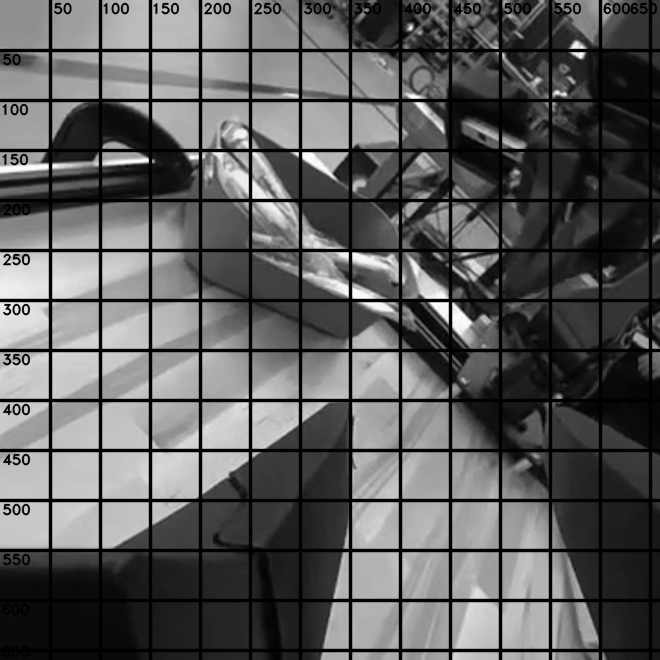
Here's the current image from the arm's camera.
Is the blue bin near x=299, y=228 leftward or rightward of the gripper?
In this image, the blue bin near x=299, y=228 sits on the gripper's left.
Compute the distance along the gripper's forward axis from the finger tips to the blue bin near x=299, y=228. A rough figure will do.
The gripper's remaining advance to be level with the blue bin near x=299, y=228 is 42 centimeters.
